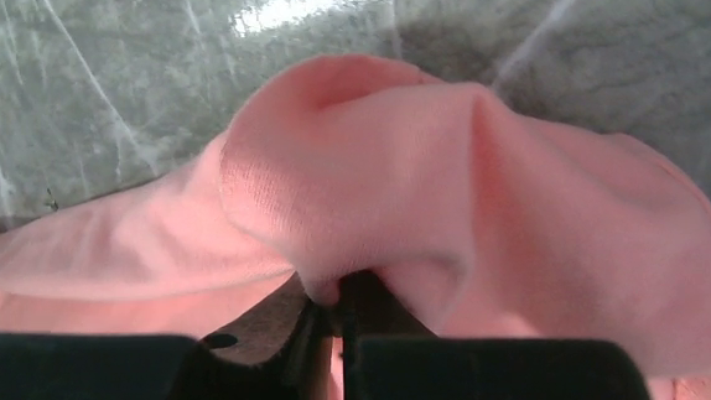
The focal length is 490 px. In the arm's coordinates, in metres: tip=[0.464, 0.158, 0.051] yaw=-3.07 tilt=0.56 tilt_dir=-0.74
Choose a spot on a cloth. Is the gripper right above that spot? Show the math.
Cloth: pixel (509, 224)
Spot straight below the gripper: (380, 204)
Gap right in the picture ≈ 0.046 m
Gap up in the picture ≈ 0.010 m (measured parallel to the ground, though from here the point appears below the landing spot)
Picture right, in the arm's axes = (cos(yaw), sin(yaw)) = (cos(-3.07), sin(-3.07)) = (-0.997, -0.072)
Picture up, in the arm's axes = (-sin(yaw), cos(yaw)) = (0.072, -0.997)
Move = gap right × picture right + gap up × picture up = 0.046 × (-0.997, -0.072) + 0.010 × (0.072, -0.997) = (-0.045, -0.013) m
New position = tip + move = (0.464, 0.158) + (-0.045, -0.013) = (0.419, 0.145) m
Distance to move = √((-0.045)² + (-0.013)²) = 0.047 m
Lined up (within 0.02 m)? 0.047 ≥ 0.02, so no
